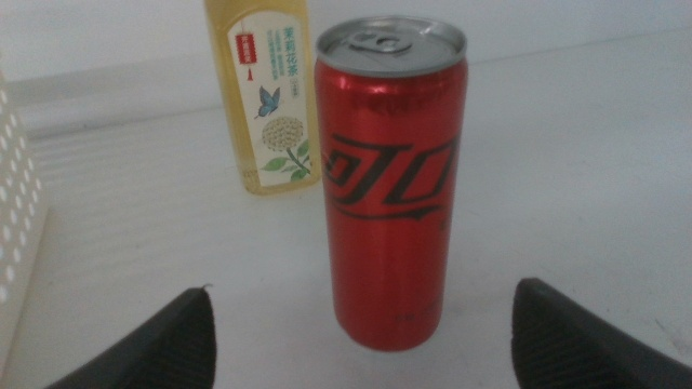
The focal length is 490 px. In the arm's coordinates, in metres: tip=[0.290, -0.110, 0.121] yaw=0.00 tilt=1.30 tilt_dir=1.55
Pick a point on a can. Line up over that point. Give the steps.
Can: pixel (391, 177)
Going straight down, the gripper lands: below the image
Offset right in the image ≈ 0.014 m
Offset up in the image ≈ 0.068 m
Image right, in the arm's axes = (cos(yaw), sin(yaw)) = (cos(0.00), sin(0.00)) = (1.000, 0.000)
Image up, in the arm's axes = (-sin(yaw), cos(yaw)) = (0.000, 1.000)
Move = offset right × image right + offset up × image up = 0.014 × (1.000, 0.000) + 0.068 × (0.000, 1.000) = (0.014, 0.068) m
New position = tip + move = (0.290, -0.110) + (0.014, 0.068) = (0.304, -0.042) m
Distance to move = √(0.014² + 0.068²) = 0.069 m
Lined up already (within 0.02 m)? 0.069 ≥ 0.02, so no
